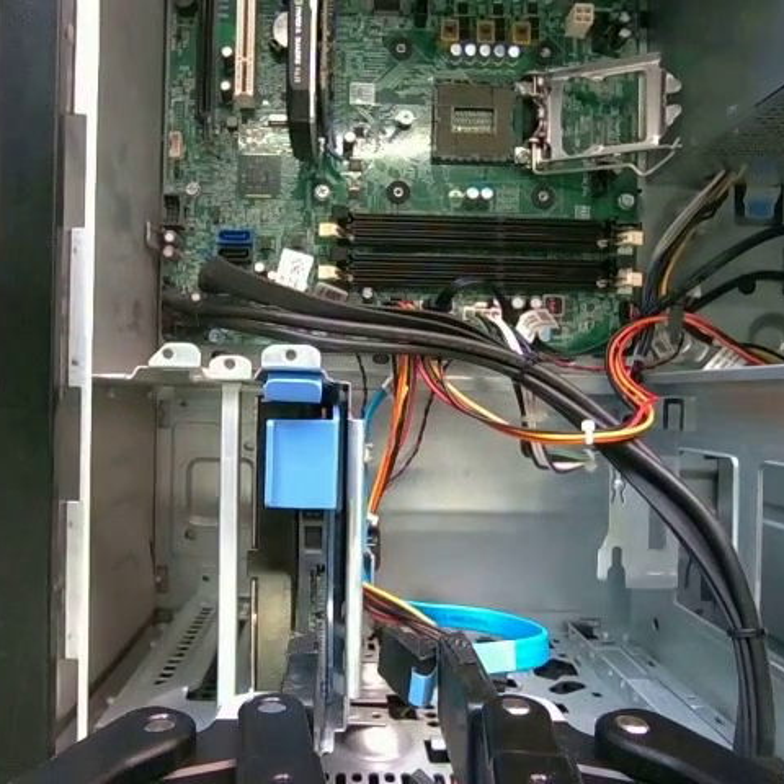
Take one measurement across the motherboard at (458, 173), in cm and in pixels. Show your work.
Physical size ≈ 24.4 cm
Endpoints: (163, 168), (638, 177)
Size in pixels = √((638 - 163)² + (177 - 168)²) = 475 px
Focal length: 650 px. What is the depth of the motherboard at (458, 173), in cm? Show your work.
Depth = focal length × physical size / size in pixels = 650 × 24.4 / 475 = 33.4 cm
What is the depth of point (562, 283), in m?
0.326
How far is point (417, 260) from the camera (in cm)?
32.5
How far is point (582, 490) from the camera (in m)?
0.350
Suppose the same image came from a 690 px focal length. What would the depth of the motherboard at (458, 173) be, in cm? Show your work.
Depth = focal length × physical size / size in pixels = 690 × 24.4 / 475 = 35.4 cm
